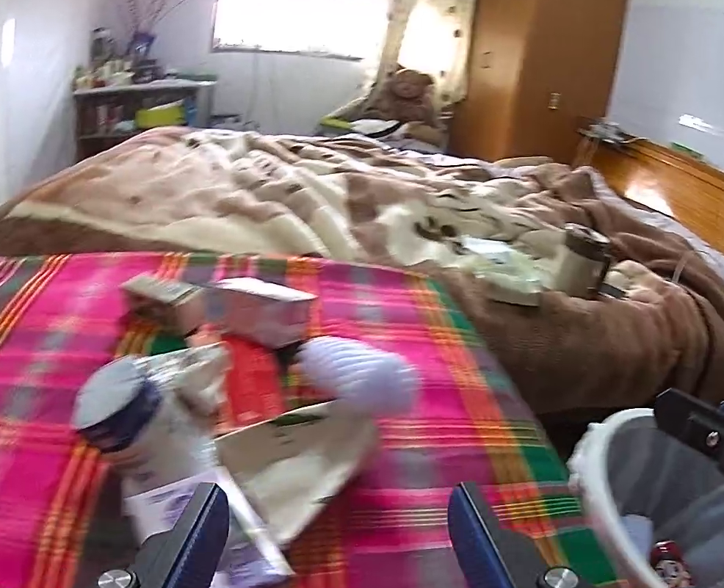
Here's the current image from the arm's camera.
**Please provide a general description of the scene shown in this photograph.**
The photograph shows a bedroom in which a plaid cloth in the foreground holds small boxes, a container and other assorted items. Behind it is a bed covered with a rumpled blanket, with a shelf, a window, a stuffed bear and a wooden wardrobe in the background. Parts of a gripper are visible at the lower edge, and a waste bin stands at the right.

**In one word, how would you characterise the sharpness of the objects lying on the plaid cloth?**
Blurry

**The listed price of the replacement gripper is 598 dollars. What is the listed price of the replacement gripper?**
598 dollars

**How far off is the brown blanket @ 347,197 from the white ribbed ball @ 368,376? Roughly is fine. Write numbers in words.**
twenty-nine inches

